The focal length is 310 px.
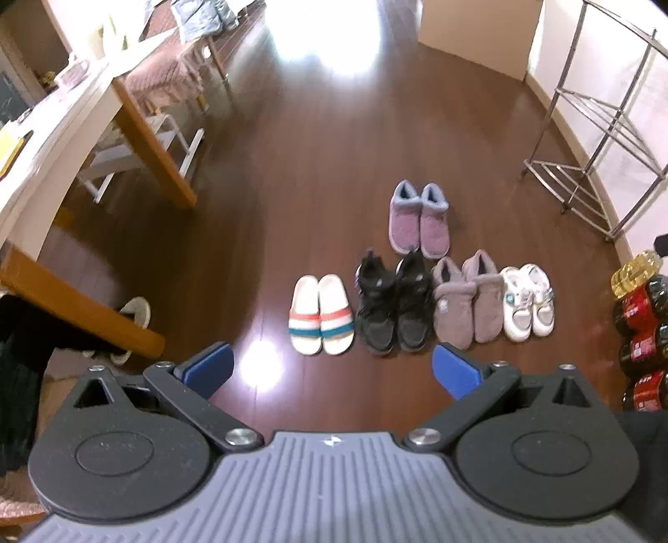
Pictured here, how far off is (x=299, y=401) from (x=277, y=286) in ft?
1.217

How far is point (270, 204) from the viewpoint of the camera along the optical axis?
1136mm

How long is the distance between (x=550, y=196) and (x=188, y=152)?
160.8cm

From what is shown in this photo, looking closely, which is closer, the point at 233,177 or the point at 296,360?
the point at 296,360

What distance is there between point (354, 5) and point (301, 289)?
2.878m

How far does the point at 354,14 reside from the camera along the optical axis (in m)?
2.015

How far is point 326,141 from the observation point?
1.261 m

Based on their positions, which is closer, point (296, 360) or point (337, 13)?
point (296, 360)

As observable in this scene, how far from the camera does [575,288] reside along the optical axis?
2.920ft

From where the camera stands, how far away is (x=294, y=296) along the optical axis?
948 millimetres

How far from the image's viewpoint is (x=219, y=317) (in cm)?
96.3

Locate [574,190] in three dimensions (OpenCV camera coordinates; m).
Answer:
(1.058, -0.367, 1.050)

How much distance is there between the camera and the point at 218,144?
1.331 m

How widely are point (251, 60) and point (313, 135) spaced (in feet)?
3.503

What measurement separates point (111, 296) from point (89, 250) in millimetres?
356

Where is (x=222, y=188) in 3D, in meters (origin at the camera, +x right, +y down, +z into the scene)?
(-0.474, -0.354, 1.201)

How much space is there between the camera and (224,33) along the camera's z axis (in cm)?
211.3

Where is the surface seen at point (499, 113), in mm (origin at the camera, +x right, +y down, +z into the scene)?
(839, -826, 1296)

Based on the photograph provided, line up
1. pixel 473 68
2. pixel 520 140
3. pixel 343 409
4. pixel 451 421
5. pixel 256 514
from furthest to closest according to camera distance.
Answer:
1. pixel 473 68
2. pixel 520 140
3. pixel 343 409
4. pixel 451 421
5. pixel 256 514

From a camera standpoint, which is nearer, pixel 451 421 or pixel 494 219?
pixel 451 421

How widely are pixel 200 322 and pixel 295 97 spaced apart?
120.7cm

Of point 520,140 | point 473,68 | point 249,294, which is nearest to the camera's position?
point 249,294

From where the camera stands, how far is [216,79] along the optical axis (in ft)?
5.441
